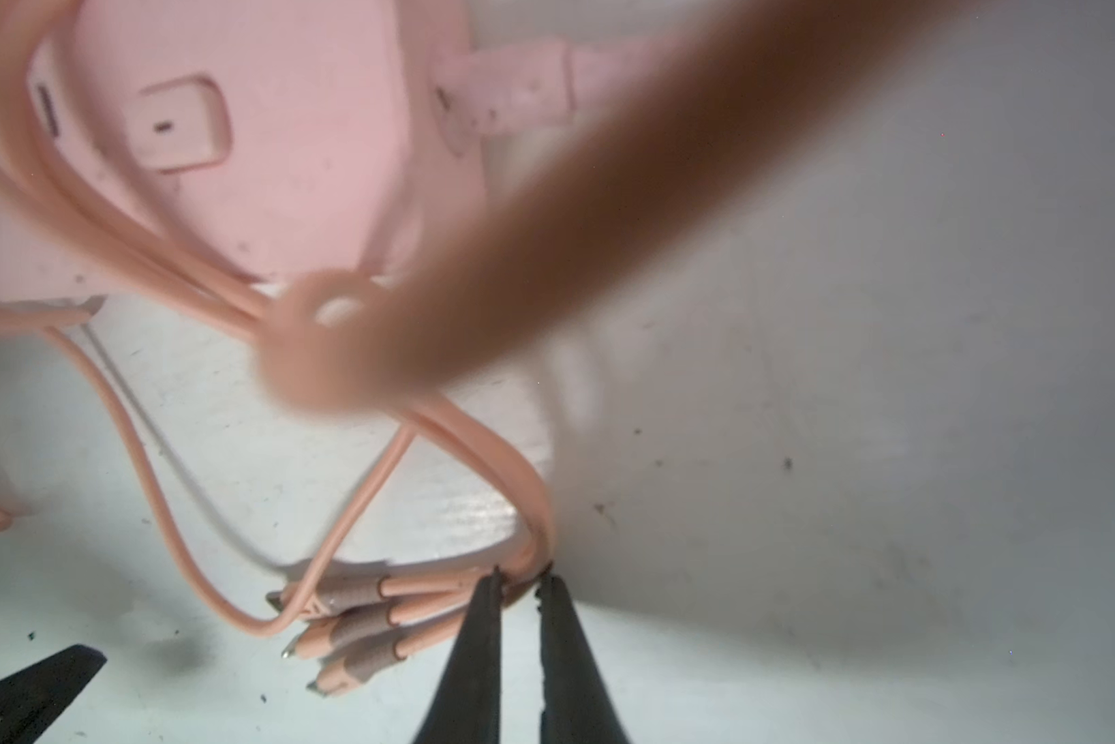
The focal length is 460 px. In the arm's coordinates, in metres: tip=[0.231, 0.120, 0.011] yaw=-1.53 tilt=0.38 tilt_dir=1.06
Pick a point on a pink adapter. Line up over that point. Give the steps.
Pink adapter: at (264, 89)
Going straight down, the gripper lands at: (532, 572)
Gap right in the image ≈ -0.030 m
Gap up in the image ≈ 0.088 m
Image right, in the arm's axes = (cos(yaw), sin(yaw)) = (cos(-1.53), sin(-1.53)) = (0.041, -0.999)
Image up, in the arm's axes = (-sin(yaw), cos(yaw)) = (0.999, 0.041)
Move = gap right × image right + gap up × image up = -0.030 × (0.041, -0.999) + 0.088 × (0.999, 0.041) = (0.087, 0.034) m
New position = tip + move = (0.231, 0.120) + (0.087, 0.034) = (0.318, 0.154) m
Distance to move = √(0.087² + 0.034²) = 0.093 m
Lined up to begin with (within 0.02 m)? 0.093 ≥ 0.02, so no
